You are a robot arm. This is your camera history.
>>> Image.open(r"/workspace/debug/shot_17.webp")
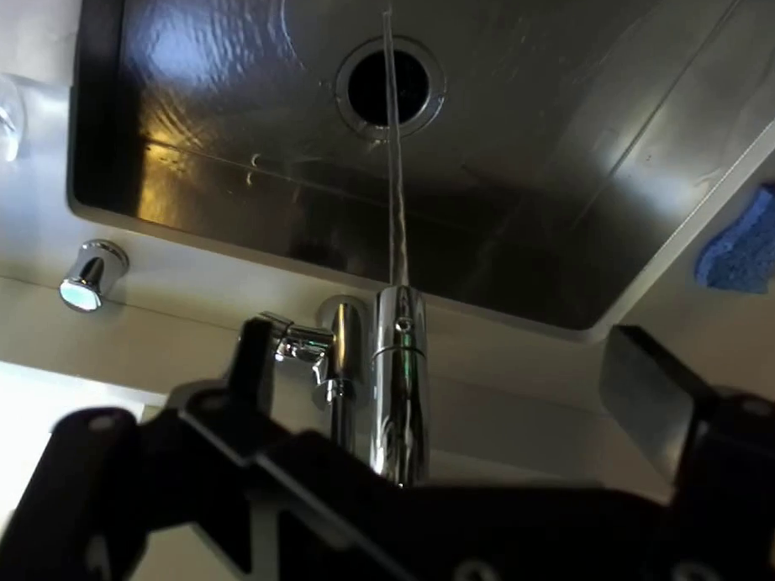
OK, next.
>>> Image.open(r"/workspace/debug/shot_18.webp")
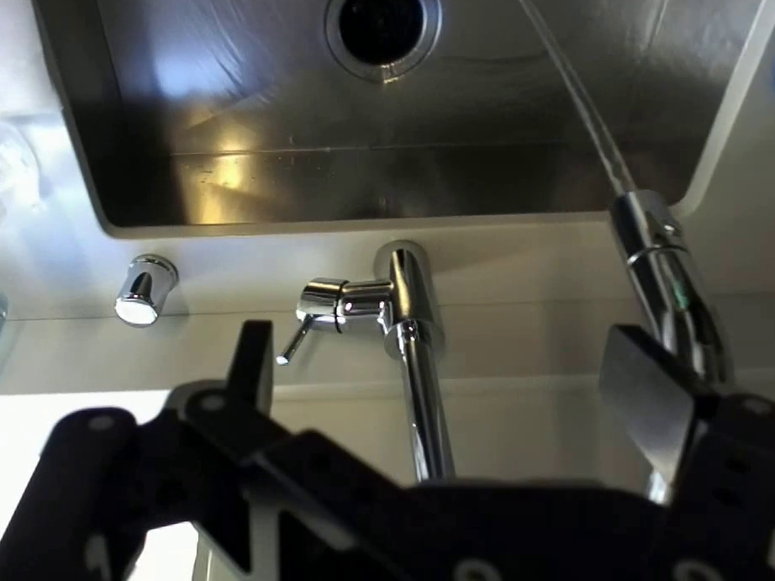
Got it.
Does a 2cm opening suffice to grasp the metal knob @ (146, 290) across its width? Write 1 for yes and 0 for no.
0
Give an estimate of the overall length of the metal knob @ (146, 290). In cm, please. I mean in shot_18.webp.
7.1cm
